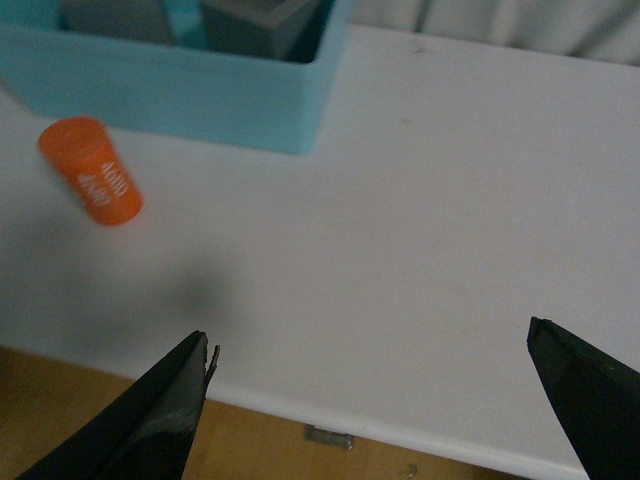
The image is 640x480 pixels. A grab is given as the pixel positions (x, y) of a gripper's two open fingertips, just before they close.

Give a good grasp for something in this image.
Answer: [[46, 187], [132, 147]]

